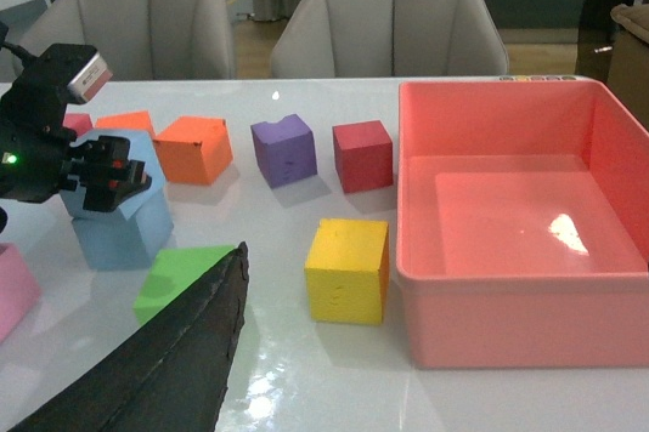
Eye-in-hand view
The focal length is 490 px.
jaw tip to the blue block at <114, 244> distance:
44 cm
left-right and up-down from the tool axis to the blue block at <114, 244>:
left 26 cm, then down 23 cm
